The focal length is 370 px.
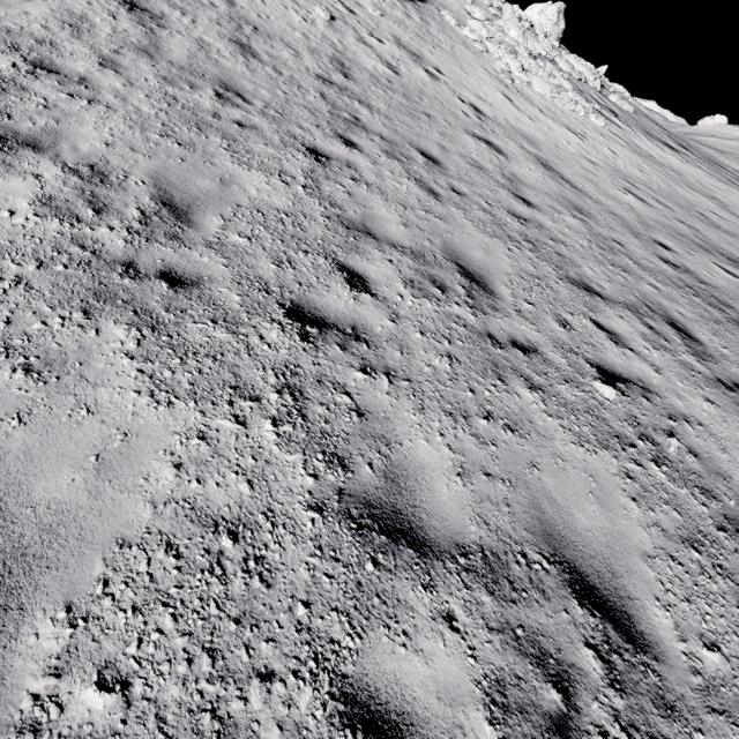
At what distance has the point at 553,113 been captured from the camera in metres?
14.8

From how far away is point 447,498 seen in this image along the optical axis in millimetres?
3045

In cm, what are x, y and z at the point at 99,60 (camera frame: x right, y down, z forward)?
(-444, -509, 609)

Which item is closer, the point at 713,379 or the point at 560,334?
the point at 560,334

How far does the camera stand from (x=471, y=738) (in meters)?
2.10

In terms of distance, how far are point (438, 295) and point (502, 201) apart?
4319 millimetres

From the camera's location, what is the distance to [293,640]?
7.07 ft

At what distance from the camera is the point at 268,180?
546 centimetres

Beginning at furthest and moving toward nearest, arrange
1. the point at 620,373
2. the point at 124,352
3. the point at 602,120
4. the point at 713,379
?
the point at 602,120, the point at 713,379, the point at 620,373, the point at 124,352

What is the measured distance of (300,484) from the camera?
9.06ft

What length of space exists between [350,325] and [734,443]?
5183mm

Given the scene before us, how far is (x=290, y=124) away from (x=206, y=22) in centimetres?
460

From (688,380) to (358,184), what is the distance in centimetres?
600

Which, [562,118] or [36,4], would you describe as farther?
[562,118]

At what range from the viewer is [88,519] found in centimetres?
224

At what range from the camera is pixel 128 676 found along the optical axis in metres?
1.87

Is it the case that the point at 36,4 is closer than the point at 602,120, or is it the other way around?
the point at 36,4

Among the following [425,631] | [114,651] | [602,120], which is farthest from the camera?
[602,120]

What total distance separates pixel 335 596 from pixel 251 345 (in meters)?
2.20

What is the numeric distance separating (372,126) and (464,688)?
31.1 ft

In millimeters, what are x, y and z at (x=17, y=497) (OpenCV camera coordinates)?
(-2106, 764, 2213)

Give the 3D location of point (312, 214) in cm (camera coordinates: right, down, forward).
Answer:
(-81, -221, 526)

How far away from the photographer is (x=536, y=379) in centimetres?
444
